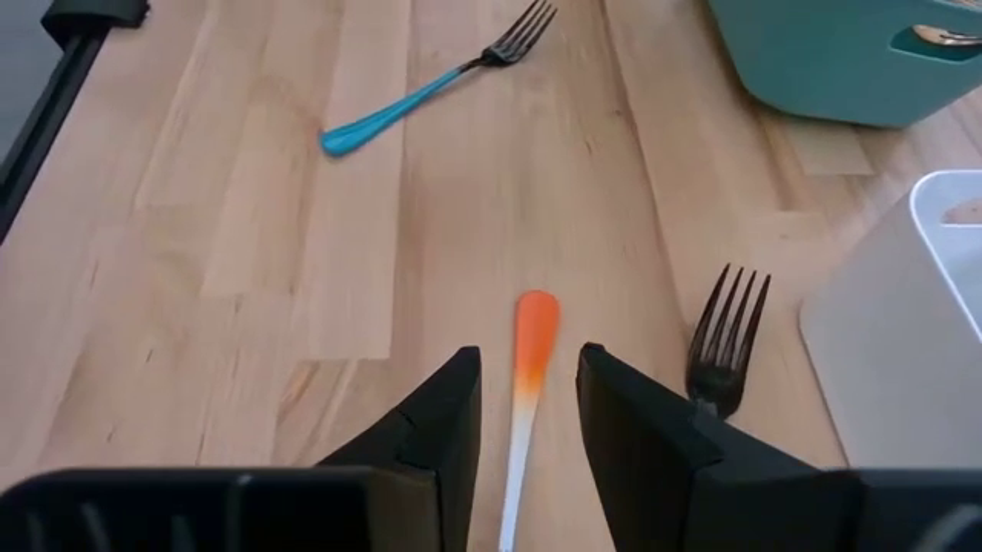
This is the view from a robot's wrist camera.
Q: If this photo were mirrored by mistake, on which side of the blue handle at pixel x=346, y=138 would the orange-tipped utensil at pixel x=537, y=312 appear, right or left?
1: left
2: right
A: 1
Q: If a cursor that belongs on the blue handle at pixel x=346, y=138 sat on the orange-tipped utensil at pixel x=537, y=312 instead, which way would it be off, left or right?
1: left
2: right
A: 2
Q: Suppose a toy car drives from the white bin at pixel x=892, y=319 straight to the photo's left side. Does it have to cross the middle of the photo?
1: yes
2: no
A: 1
